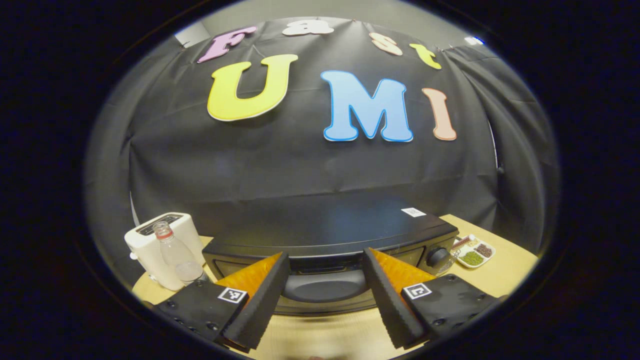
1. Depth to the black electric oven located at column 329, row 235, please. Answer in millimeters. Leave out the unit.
191
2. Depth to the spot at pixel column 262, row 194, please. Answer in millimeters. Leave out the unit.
485
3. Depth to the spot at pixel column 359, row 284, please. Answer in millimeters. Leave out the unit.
113
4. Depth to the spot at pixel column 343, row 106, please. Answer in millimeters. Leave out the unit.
480
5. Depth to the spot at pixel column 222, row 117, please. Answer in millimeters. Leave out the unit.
422
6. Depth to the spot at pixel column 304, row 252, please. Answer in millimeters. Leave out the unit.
155
